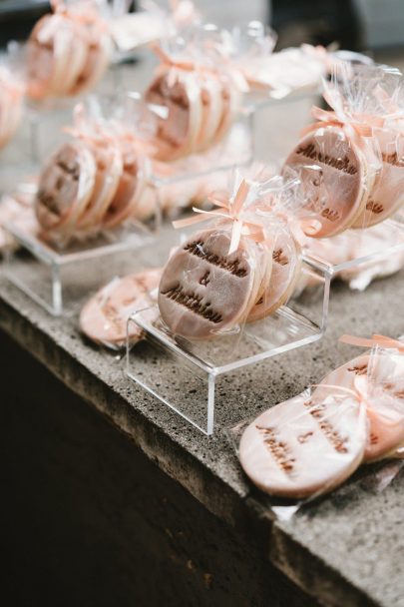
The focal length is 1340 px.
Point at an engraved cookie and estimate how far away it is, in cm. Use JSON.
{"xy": [304, 446], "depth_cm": 74.1}
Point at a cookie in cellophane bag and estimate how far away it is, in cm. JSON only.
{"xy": [343, 151], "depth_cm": 82.9}
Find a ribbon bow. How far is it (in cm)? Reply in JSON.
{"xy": [228, 217], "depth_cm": 80.7}
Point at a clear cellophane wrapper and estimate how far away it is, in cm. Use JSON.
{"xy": [230, 265], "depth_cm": 79.2}
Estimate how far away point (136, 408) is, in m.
0.828
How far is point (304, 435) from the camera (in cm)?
74.9
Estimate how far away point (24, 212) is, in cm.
105.0
